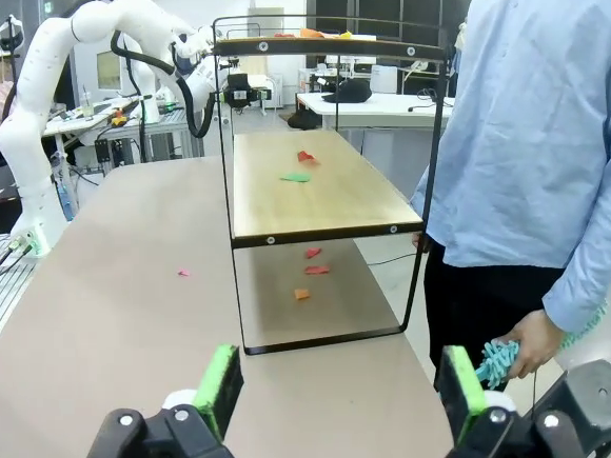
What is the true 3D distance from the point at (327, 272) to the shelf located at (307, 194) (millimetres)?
183 mm
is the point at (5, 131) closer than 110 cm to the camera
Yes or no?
Yes
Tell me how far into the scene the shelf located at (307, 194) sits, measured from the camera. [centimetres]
41.5 cm
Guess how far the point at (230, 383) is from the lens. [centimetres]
11.7 cm
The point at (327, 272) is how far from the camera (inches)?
22.2 in
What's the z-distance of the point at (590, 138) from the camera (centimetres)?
37.1 cm
